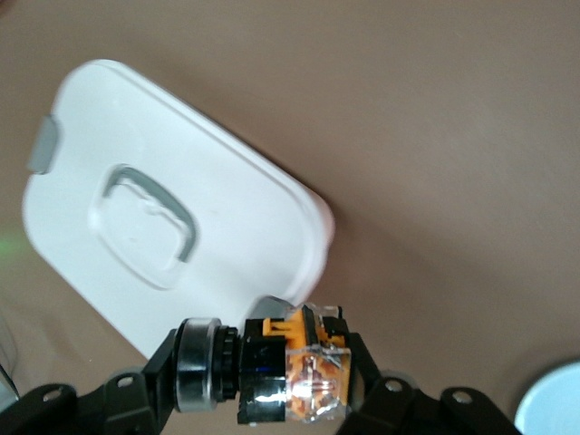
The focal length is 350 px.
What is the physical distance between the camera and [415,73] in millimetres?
381

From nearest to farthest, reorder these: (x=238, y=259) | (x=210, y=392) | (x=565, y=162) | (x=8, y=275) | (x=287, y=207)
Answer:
(x=210, y=392)
(x=287, y=207)
(x=238, y=259)
(x=565, y=162)
(x=8, y=275)

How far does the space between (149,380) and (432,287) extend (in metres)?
0.35

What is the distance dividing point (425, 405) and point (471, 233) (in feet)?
1.02

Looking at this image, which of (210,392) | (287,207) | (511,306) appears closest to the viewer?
(210,392)

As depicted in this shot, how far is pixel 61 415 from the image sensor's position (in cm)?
9.8

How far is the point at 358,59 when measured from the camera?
15.81 inches

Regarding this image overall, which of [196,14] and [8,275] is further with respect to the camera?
[8,275]

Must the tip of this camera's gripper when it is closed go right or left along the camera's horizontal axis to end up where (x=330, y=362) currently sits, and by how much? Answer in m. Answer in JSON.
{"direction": "right", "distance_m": 0.025}

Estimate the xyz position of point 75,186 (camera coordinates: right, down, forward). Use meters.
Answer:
(-0.237, -0.036, 0.380)

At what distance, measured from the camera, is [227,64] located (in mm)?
464

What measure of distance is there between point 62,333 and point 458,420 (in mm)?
758

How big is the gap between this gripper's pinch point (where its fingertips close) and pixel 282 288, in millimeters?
124

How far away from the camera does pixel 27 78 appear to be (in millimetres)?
616

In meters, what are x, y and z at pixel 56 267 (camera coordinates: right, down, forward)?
(-0.275, 0.057, 0.406)

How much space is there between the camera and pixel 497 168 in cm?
36.2

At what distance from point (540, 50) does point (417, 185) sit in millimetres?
171

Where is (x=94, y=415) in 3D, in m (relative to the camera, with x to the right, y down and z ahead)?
(-0.059, 0.059, 0.104)

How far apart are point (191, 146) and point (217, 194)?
0.05 meters

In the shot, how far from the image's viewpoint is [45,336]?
0.68 m

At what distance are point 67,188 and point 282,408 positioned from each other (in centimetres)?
36.9

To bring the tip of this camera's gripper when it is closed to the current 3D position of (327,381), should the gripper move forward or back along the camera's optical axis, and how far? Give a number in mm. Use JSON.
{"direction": "back", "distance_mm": 35}

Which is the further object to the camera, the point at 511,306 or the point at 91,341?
the point at 91,341

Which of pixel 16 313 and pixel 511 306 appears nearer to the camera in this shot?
pixel 511 306

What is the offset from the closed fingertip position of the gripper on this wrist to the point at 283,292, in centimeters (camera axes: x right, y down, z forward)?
(0.3, 0.0, 12.4)

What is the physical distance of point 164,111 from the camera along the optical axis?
12.95 inches

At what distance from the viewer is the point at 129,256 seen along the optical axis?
366 mm
